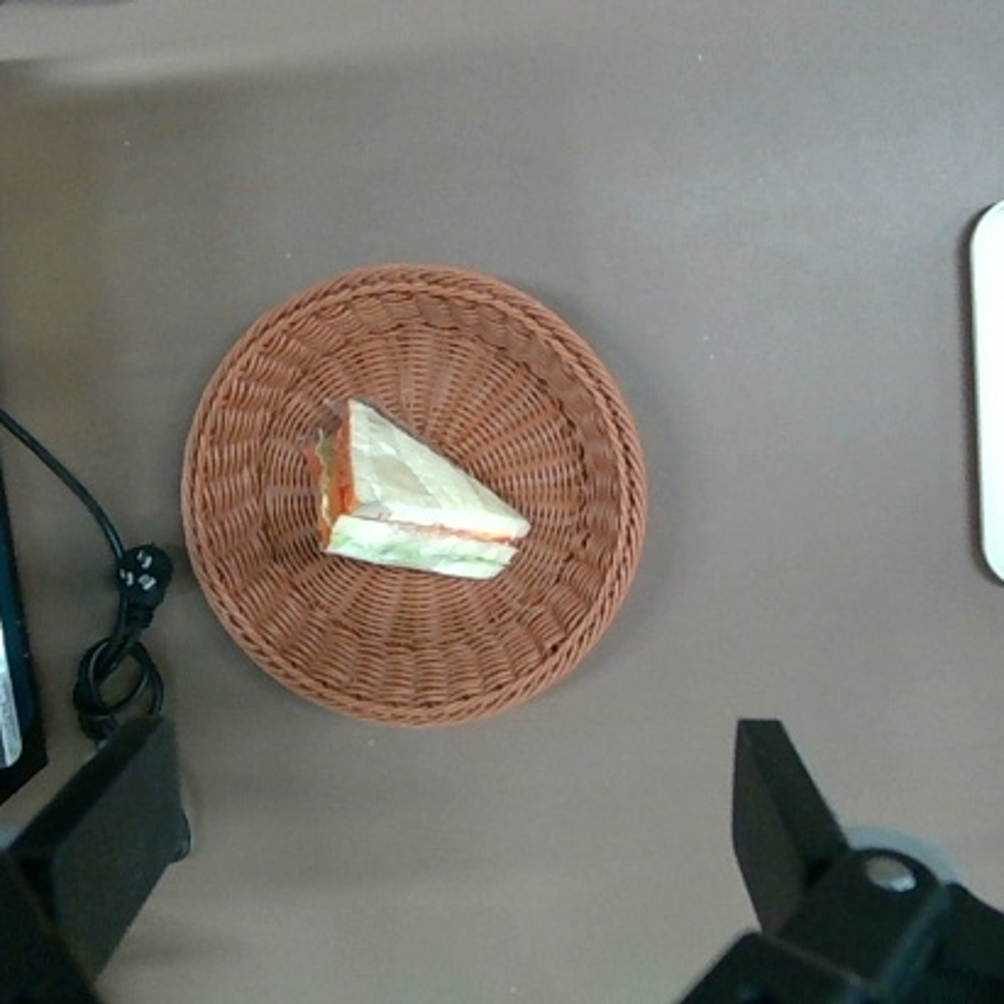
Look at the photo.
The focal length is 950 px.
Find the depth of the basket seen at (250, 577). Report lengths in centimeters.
62.2
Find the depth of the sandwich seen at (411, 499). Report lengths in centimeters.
54.8
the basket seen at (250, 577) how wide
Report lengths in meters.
0.292
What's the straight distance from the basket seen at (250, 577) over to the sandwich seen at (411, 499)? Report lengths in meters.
0.149
